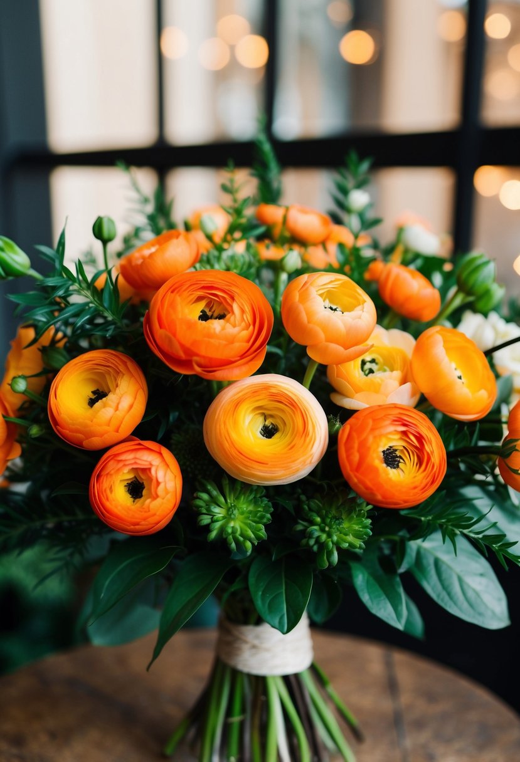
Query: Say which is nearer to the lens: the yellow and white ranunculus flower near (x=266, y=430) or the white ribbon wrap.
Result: yellow and white ranunculus flower
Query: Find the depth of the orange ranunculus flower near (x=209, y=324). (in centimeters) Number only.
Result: 47.8
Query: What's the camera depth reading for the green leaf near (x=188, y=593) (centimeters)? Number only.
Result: 53.6
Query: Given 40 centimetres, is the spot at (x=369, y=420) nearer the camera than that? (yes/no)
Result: no
